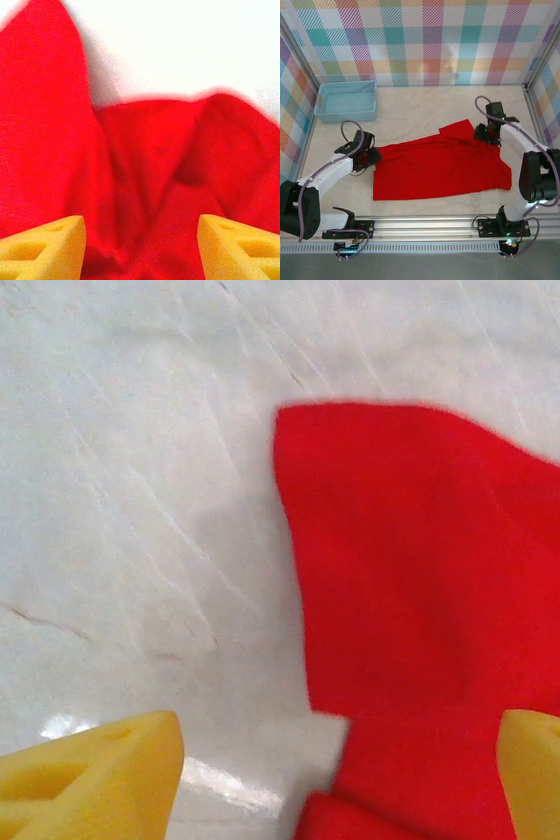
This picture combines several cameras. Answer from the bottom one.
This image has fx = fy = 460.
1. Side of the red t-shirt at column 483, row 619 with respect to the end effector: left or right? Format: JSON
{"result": "right"}
